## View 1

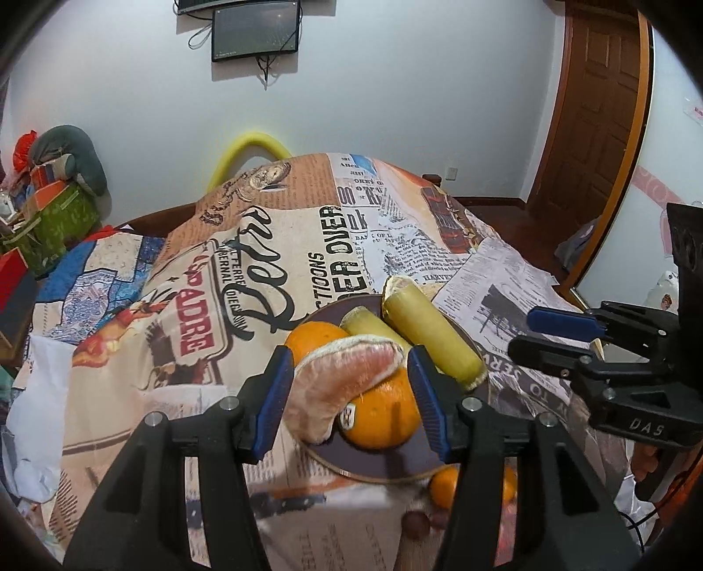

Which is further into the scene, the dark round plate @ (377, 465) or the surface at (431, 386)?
The dark round plate @ (377, 465) sits farther back.
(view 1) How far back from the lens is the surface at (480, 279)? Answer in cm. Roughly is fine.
35 cm, roughly.
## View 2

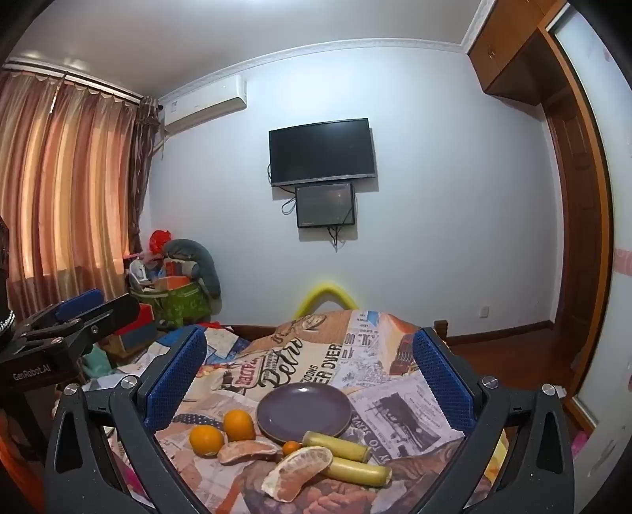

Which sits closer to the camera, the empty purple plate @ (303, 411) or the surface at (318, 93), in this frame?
The nearer one is the empty purple plate @ (303, 411).
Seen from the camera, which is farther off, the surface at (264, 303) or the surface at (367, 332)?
The surface at (264, 303), by depth.
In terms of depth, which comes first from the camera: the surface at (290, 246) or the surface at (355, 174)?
The surface at (355, 174) is nearer.
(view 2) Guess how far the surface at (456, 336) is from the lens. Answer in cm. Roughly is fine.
Somewhere near 160 cm.
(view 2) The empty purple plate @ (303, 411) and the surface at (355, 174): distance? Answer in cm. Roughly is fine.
The distance is about 144 cm.
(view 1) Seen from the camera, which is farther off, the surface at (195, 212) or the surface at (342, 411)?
The surface at (195, 212), it's more distant.
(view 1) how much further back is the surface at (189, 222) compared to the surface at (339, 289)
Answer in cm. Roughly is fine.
Approximately 16 cm.
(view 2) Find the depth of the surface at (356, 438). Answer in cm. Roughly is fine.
I'd estimate 35 cm.
